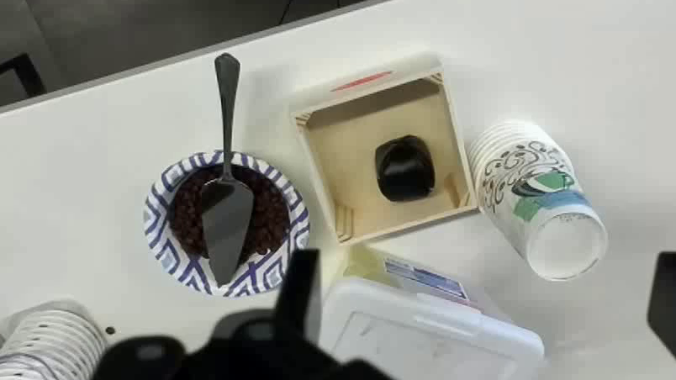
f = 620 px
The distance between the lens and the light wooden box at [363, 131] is 22.2 in.
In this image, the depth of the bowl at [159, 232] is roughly 22.5 in.
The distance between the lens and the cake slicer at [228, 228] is 22.4 in.
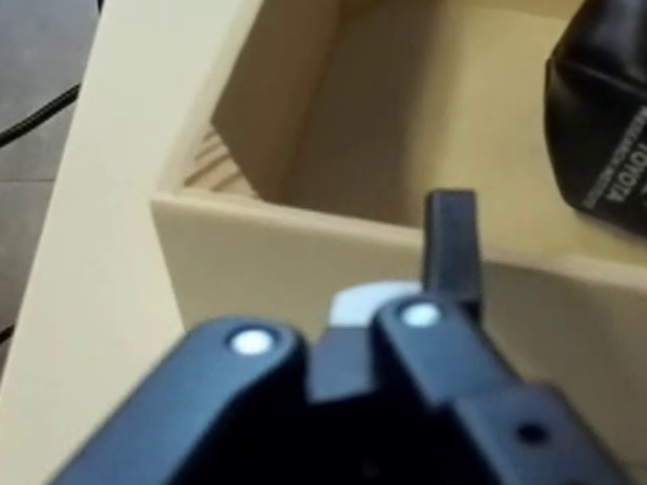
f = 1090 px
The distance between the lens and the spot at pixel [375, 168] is 10.1 in.
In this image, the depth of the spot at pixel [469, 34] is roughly 11.0 in.
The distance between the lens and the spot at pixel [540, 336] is 7.2 in.
